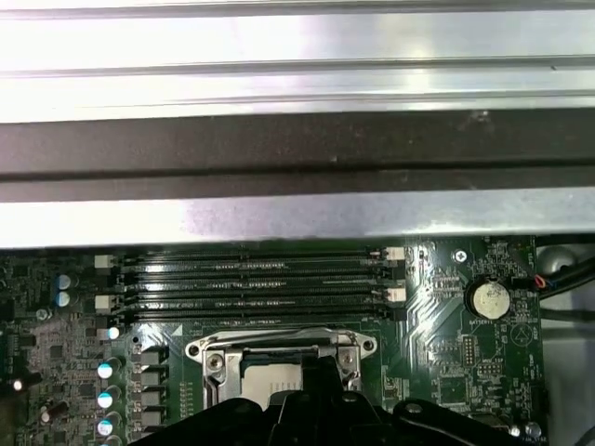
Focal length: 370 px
Q: What is the depth value of the cover at [279, 349] in mm? Just the number.
A: 191
Q: How much farther into the scene does point [297, 73] lie than point [258, 383] in mm? Just the number.
A: 33
Q: Looking at this photo, what's the depth of point [497, 368] in mm? Just the number.
A: 199
Q: What's the camera depth reading for point [241, 382] in mm? Just the number.
A: 192
Q: From the cover at [279, 349], how far is point [211, 211] in mm? Just the number.
A: 152
Q: Which is the more distant of point [427, 278] and point [211, 211]?
A: point [427, 278]
Q: How far back from the lens is point [197, 357] in mm? Just the number.
A: 196
